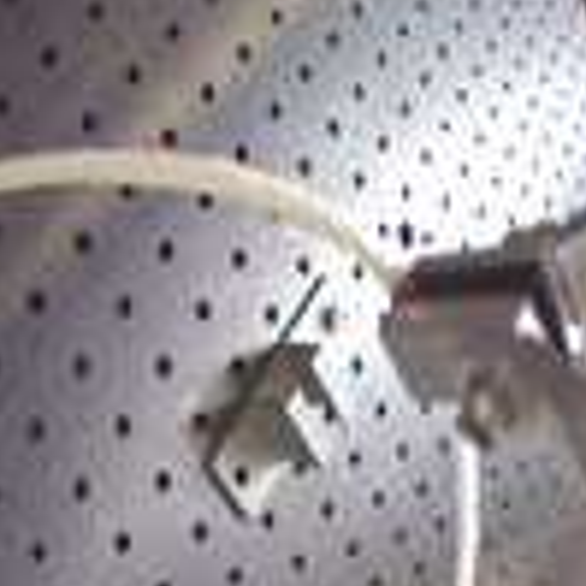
Of the spot at pixel (56,452) and the spot at pixel (316,346), the one with the larger depth is the spot at pixel (316,346).
Of the spot at pixel (168,358) and the spot at pixel (541,121), the one with the larger depth is the spot at pixel (541,121).
The spot at pixel (180,328) has a depth from the camera of 250 millimetres.
